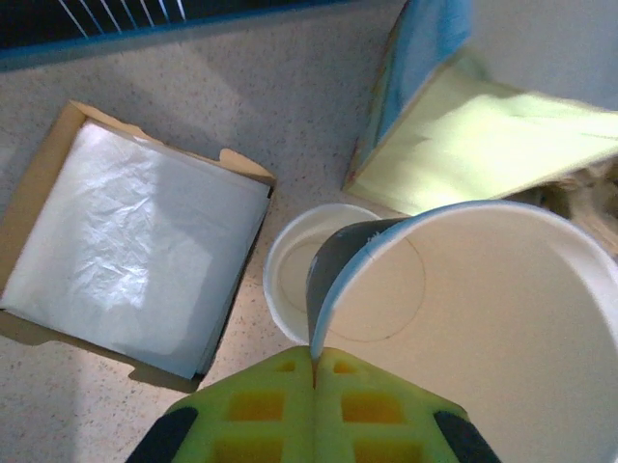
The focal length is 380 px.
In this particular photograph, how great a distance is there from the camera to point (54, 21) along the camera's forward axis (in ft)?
1.28

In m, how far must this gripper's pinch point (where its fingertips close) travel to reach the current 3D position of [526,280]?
0.08

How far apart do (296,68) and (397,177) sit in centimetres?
20.2

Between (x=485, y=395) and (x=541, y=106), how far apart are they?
0.13 m

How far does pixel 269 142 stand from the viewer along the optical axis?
16.33 inches

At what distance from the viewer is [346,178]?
0.40 m

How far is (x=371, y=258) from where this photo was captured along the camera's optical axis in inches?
3.25

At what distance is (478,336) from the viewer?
0.470 feet

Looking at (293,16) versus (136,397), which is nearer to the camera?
(136,397)

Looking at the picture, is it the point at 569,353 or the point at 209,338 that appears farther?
the point at 209,338

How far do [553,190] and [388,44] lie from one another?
234mm

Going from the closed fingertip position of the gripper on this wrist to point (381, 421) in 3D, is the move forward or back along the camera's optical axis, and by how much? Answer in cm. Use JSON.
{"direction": "back", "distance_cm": 2.4}

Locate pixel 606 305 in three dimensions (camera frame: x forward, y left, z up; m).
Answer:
(0.101, -0.081, -0.020)

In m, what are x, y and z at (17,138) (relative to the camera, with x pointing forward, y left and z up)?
(0.388, 0.304, 0.097)

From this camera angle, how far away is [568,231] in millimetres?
90

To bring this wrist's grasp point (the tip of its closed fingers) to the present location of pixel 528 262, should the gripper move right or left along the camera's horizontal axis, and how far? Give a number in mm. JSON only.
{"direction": "right", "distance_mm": 67}

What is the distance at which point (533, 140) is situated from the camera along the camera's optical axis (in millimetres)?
201

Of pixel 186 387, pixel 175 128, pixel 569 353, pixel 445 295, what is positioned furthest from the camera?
pixel 175 128

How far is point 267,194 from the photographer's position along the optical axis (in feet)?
1.28

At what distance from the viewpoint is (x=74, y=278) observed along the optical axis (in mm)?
362

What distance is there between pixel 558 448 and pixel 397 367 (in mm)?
64

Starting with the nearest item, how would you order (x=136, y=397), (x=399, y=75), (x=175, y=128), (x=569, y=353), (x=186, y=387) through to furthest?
1. (x=569, y=353)
2. (x=399, y=75)
3. (x=186, y=387)
4. (x=136, y=397)
5. (x=175, y=128)

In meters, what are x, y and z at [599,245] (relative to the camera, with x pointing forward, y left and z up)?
(0.090, -0.070, -0.004)

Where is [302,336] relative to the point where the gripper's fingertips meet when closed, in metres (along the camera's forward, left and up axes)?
(0.147, 0.005, -0.033)

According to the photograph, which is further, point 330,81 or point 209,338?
point 330,81

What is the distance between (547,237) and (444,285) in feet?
0.22

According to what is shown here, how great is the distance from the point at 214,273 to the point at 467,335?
280mm
